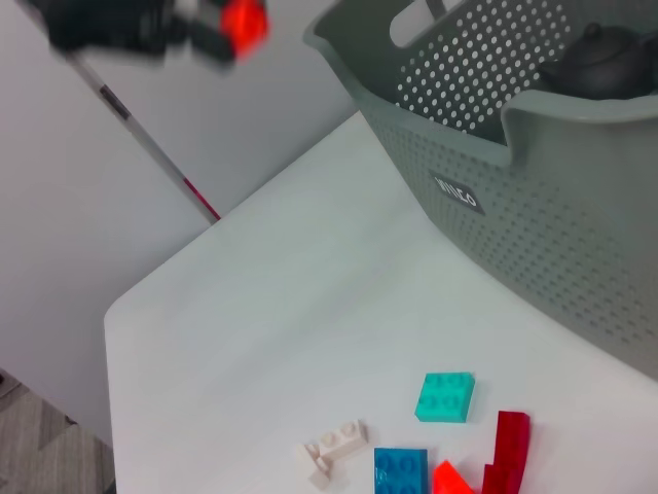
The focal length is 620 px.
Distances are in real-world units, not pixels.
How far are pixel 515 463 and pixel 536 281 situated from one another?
99 millimetres

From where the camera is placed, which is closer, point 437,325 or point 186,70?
point 437,325

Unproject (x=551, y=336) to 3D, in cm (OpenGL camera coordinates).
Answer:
(13.4, -5.3, -38.7)

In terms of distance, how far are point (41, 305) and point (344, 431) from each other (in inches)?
22.14

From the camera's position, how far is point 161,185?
790mm

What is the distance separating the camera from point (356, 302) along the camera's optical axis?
52.0cm

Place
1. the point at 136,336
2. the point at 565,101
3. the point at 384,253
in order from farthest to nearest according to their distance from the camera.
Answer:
1. the point at 136,336
2. the point at 384,253
3. the point at 565,101

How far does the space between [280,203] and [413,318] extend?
0.320 meters

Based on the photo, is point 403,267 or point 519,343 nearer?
point 519,343

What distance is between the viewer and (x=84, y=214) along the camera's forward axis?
77.7 cm

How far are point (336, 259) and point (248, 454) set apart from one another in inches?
7.76

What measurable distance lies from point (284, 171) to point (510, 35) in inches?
13.96

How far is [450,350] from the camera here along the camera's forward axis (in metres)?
0.425

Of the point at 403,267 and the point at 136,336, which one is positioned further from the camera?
the point at 136,336

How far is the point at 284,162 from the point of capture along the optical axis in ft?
2.714

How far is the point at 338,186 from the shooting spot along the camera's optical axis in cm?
68.6

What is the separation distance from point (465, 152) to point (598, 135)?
0.096 metres

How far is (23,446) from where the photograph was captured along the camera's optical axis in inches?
89.24

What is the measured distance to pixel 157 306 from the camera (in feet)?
2.379

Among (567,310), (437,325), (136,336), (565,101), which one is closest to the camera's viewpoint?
(565,101)

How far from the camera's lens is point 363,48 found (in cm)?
49.3

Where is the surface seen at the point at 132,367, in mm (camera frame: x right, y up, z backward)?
(-212, -123, -657)

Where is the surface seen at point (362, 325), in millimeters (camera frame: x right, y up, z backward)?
(22, -59, -494)
